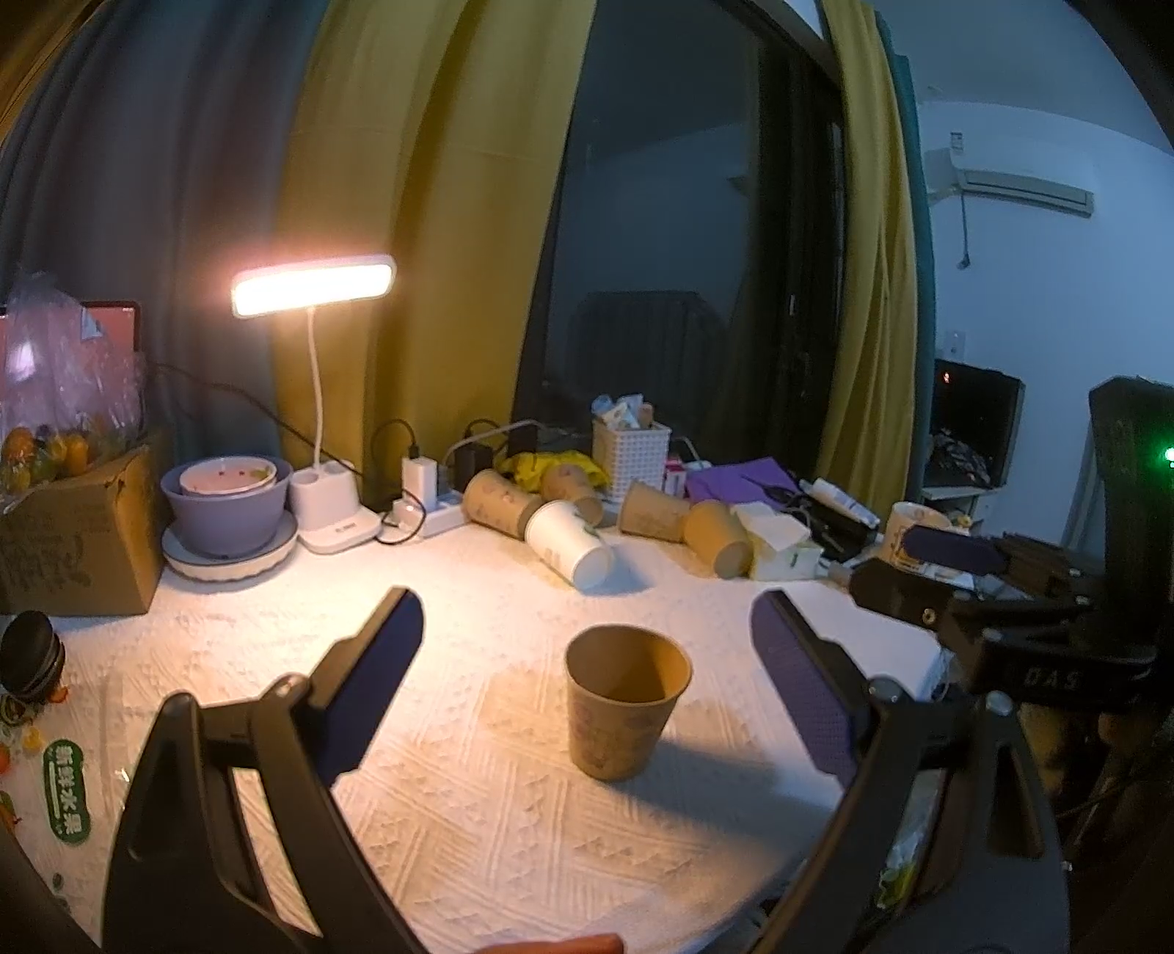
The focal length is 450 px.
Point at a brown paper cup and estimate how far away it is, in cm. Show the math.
Location: (715, 534)
Opposite edges: (699, 556), (740, 523)
Apparent span = √((740 − 699)² + (556 − 523)²) = 53 px
Physical span ≈ 6.1 cm
Depth = focal length × physical span / apparent span = 450 × 6.1 / 53 = 51.8 cm
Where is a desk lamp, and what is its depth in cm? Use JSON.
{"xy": [323, 492], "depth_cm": 46.7}
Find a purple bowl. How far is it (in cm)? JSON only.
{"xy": [221, 528], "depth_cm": 33.6}
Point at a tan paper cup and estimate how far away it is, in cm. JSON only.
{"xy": [625, 674], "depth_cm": 26.6}
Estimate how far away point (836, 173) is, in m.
0.93
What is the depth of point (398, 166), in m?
0.41
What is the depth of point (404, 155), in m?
0.41
